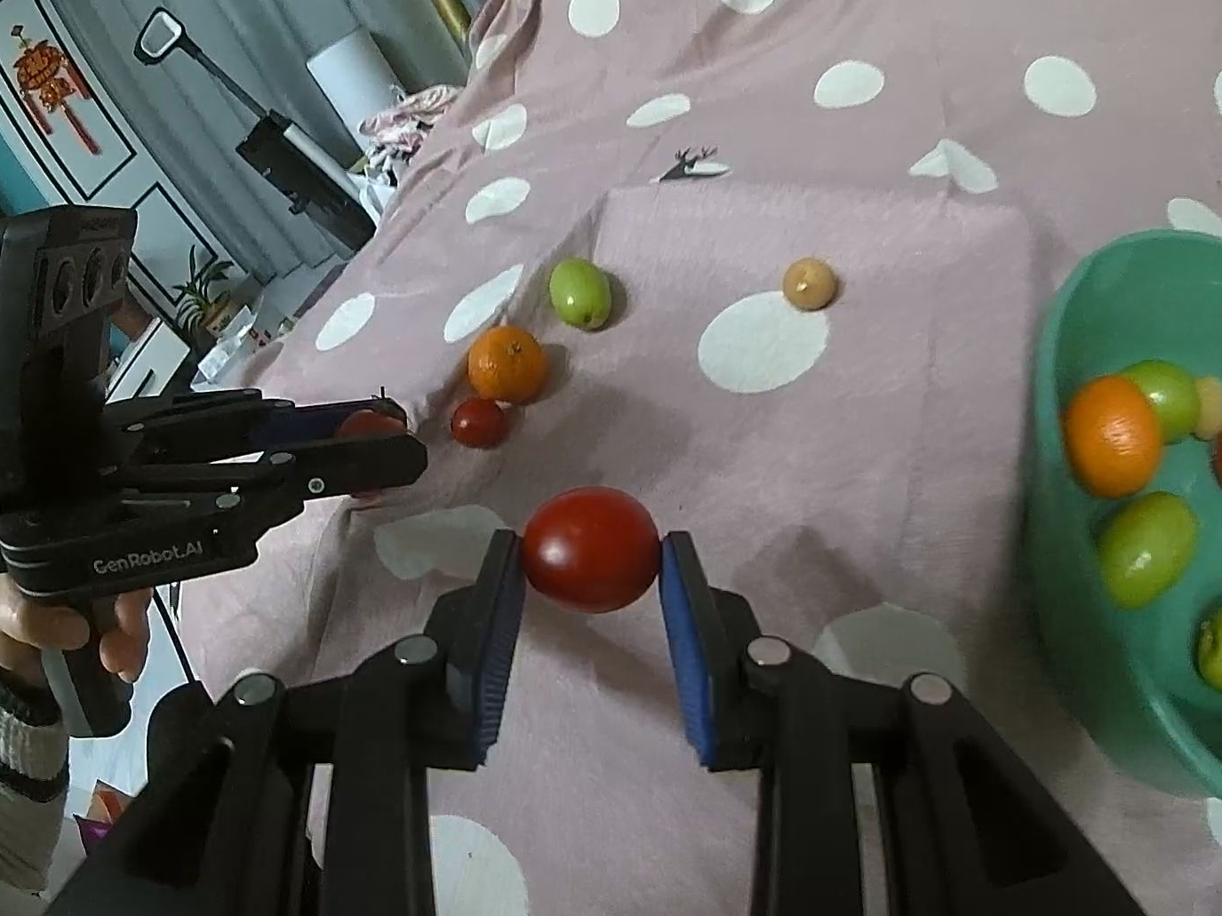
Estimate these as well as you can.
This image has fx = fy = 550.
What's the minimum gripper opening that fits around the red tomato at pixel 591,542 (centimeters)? about 3.0 centimetres
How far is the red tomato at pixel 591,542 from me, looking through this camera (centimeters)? about 11.0 centimetres
